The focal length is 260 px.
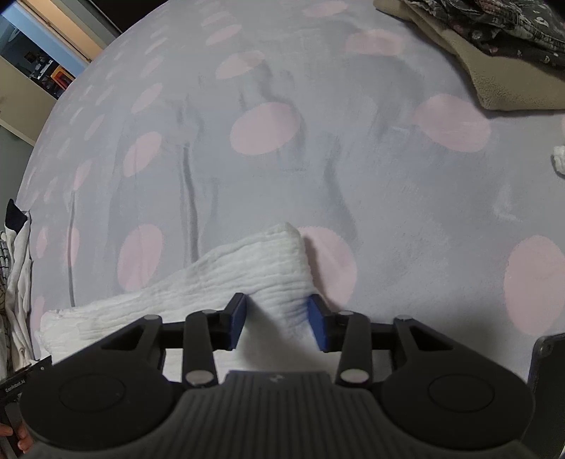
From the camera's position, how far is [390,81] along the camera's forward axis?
7.68 inches

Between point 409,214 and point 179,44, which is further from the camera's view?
point 179,44

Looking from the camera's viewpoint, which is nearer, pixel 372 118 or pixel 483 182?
pixel 483 182

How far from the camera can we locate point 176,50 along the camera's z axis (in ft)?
1.256

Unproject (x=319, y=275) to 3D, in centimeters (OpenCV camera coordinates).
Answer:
(2.5, 2.5, 16.5)

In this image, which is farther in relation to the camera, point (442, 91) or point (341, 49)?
point (341, 49)

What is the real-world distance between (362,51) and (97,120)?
19.92 inches

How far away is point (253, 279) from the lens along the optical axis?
148mm

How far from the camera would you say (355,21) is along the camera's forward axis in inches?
9.51

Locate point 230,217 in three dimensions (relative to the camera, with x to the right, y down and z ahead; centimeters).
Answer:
(-4.0, -1.6, 20.4)

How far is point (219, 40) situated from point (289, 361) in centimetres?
45.2

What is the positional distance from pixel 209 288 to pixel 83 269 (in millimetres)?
230

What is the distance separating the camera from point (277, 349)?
14.3 centimetres

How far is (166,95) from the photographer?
317mm

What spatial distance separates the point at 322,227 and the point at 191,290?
9.6cm

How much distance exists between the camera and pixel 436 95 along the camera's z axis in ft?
0.571

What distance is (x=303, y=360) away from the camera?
143mm
